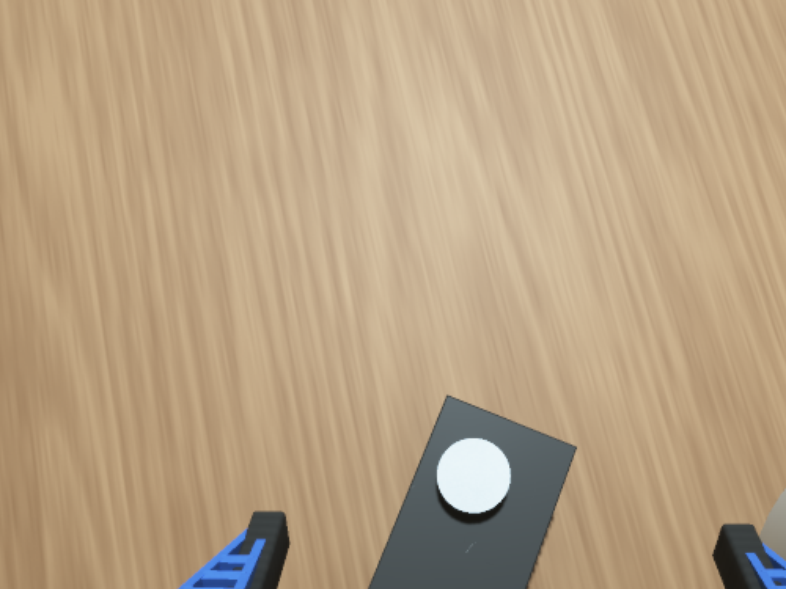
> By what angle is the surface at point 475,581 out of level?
0 degrees
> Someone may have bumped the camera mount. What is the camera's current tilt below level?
73 degrees
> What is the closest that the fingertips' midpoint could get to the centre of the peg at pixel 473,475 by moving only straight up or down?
0.013 m
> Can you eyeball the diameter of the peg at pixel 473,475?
0.020 m
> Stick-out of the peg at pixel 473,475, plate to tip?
0.006 m
